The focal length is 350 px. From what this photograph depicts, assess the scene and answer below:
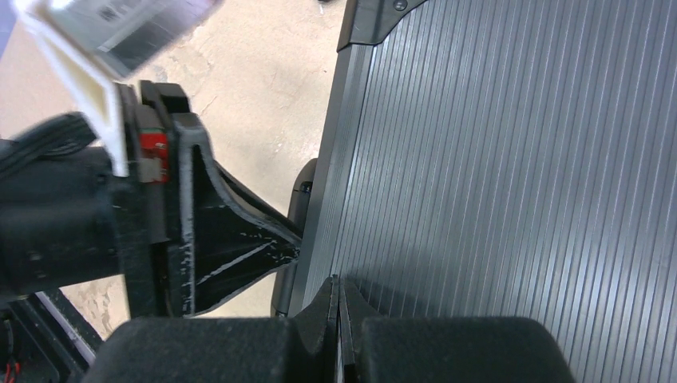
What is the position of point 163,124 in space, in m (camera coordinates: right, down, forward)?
(-0.066, -0.026, 0.126)

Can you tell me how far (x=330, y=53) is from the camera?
0.912ft

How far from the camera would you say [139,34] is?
97 millimetres

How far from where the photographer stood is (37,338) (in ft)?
1.214

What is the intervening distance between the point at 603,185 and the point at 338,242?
10.4 cm

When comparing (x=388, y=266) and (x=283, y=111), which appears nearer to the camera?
(x=388, y=266)

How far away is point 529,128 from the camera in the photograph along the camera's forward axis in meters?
0.131

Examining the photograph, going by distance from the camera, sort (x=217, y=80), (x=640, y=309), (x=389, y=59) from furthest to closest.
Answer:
(x=217, y=80)
(x=389, y=59)
(x=640, y=309)

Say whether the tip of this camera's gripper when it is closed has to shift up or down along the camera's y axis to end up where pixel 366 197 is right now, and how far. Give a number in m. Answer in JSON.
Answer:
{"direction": "up", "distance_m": 0.035}

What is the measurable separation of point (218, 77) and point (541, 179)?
0.288 m

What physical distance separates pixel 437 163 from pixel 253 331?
121 mm

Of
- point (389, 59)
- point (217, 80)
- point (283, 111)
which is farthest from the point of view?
point (217, 80)

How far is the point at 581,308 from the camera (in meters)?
0.121

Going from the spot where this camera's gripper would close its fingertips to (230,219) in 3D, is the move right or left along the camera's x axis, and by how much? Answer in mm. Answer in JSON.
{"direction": "left", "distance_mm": 50}

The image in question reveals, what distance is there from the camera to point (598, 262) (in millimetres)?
121

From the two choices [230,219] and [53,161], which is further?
[230,219]

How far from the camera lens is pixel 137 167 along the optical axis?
0.374 feet

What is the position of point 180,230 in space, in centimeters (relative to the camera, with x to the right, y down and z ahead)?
(-6.6, 1.4, 14.0)

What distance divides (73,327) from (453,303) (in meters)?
0.439

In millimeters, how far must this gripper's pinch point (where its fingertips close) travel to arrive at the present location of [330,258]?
13

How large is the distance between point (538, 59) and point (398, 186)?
7.2 cm

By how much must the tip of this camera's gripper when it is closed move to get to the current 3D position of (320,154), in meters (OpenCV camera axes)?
(-0.009, -0.056, 0.023)

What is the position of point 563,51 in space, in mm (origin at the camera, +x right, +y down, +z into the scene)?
(83, -55, 130)

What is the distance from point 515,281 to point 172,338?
0.127 m

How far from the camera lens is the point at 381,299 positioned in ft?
0.477

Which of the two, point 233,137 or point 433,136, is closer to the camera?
point 433,136

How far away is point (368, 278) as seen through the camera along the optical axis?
0.486 feet
